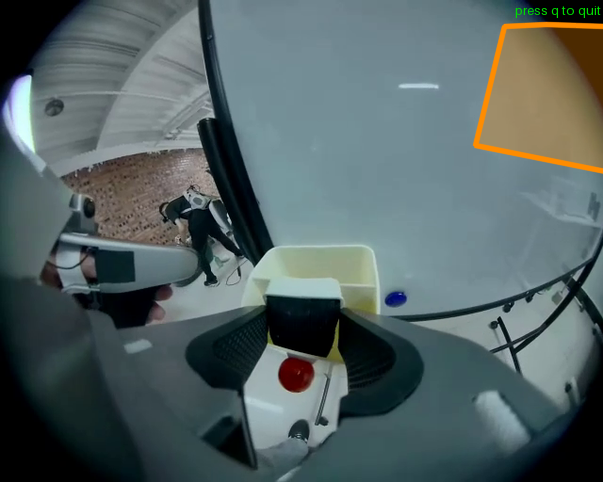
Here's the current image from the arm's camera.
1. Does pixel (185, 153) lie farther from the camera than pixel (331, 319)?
yes
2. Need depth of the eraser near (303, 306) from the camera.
3.3 inches
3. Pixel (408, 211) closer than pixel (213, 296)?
yes
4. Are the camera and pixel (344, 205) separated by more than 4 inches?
yes
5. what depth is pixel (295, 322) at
3.4 inches
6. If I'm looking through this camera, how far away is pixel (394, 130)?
3.1 inches
